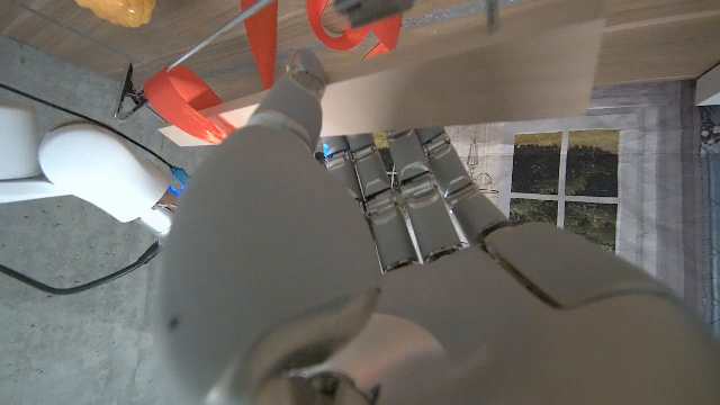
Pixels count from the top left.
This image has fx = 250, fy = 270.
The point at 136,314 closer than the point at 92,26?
Nope
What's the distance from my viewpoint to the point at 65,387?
~0.723 meters
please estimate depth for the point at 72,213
~0.701 meters
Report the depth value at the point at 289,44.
~0.474 meters
